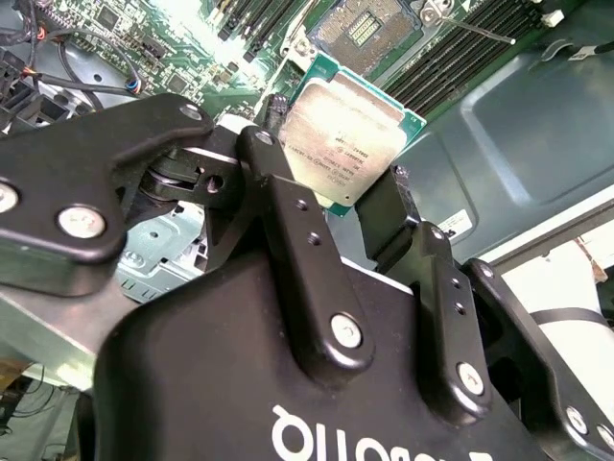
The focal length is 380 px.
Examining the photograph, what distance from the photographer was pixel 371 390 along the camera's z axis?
6.9 centimetres

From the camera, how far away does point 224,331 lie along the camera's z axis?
0.06 meters

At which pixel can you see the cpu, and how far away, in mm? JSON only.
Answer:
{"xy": [344, 133], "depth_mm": 145}

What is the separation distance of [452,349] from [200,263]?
27.0 cm

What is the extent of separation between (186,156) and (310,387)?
0.239ft

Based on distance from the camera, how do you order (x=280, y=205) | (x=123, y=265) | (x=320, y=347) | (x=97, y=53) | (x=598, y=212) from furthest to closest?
1. (x=123, y=265)
2. (x=97, y=53)
3. (x=598, y=212)
4. (x=280, y=205)
5. (x=320, y=347)

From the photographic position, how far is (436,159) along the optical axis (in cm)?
27.5

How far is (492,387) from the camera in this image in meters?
0.08

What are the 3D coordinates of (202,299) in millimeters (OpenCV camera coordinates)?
(-18, 12, 67)

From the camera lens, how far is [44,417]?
6.800ft

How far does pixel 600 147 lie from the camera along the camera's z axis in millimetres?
189

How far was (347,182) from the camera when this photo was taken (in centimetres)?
15.6

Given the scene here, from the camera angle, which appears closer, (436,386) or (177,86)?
(436,386)

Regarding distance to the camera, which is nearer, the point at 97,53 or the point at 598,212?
the point at 598,212

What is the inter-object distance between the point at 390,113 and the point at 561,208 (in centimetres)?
10.0

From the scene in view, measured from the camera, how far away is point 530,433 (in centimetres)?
8.5

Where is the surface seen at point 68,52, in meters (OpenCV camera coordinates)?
(-0.178, -0.133, 0.283)

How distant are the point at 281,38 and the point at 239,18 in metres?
0.03
